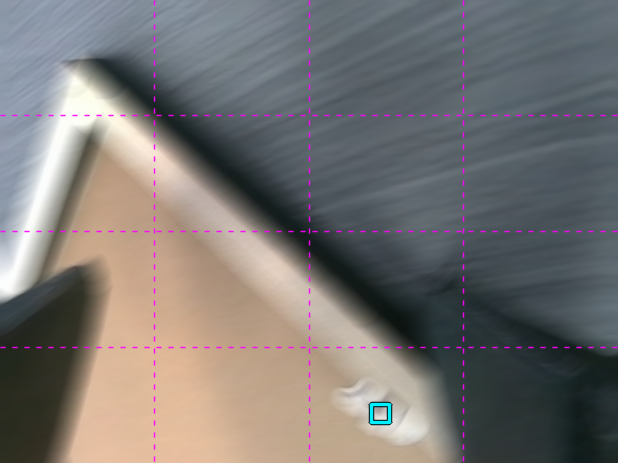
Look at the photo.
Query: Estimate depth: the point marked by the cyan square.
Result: about 6.3 inches
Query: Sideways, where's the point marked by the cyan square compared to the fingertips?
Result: right by 1.5 inches
